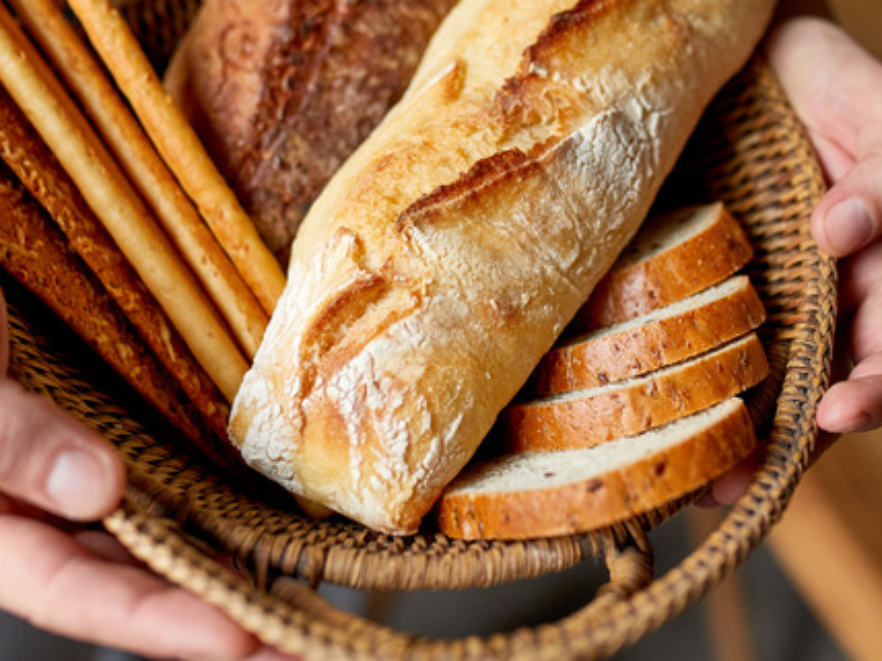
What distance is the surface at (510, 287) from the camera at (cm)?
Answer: 36.3 cm
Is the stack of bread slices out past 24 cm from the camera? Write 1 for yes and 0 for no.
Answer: 1
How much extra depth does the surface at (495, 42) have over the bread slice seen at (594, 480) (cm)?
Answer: 6.6 cm
